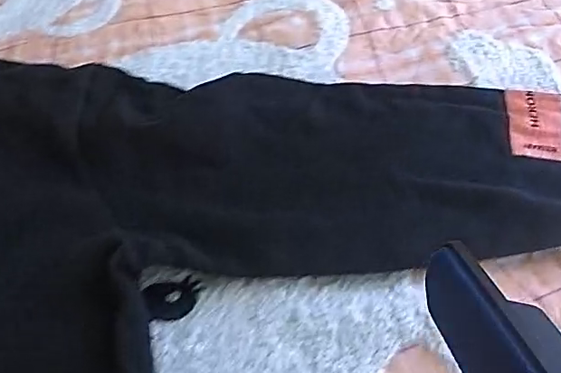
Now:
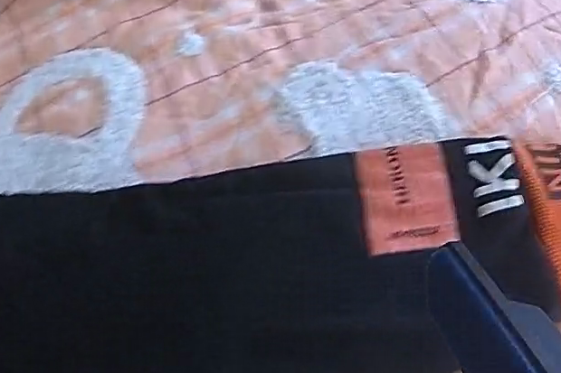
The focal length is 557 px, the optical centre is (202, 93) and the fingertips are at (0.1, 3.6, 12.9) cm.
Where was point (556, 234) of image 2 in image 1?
out of view
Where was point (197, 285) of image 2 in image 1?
[390, 151]
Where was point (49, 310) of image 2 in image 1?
[272, 154]
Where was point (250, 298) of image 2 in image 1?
[428, 164]
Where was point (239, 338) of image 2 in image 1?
[419, 188]
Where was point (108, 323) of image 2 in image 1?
[320, 168]
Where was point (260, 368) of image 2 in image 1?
[433, 209]
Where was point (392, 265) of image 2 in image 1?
[524, 163]
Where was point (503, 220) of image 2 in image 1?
out of view
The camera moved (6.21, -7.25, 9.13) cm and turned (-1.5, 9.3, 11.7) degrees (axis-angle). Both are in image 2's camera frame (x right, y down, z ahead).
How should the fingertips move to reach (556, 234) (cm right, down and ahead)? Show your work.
In image 1: out of view, so can't triangulate
Estimated depth ~ 20.1 cm
Right of the camera ~ 15.4 cm
Down from the camera ~ 6.2 cm
Offset = (right, down, depth) - fingertips = (15.4, 6.2, 20.1) - (0.1, 3.6, 12.9) = (15.3, 2.6, 7.2) cm
Between the fingers? no
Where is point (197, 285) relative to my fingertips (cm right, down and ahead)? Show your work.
In image 1: (390, 151)
Lens distortion: small
Without the rotation = (390, 151) rotated by (1.5, -9.3, -11.7) degrees = (300, 106)
Parallax in y = 106 - 285 = -179 px
Pixels from centre = 106 - 93 = 13 px
Depth = (focal length * move down - pixels from centre * move ahead) / parallax = (557 * (-7.25) - 13 * 9.13) / (-179) = (-4038.25 - 118.69) / (-179) = -4156.94 / (-179) = 23.2 cm
Right of the camera ~ -0.2 cm
Down from the camera ~ 8.4 cm
Offset = (right, down, depth) - fingertips = (-0.2, 8.4, 23.2) - (0.1, 3.6, 12.9) = (-0.3, 4.8, 10.3) cm
Between the fingers? no
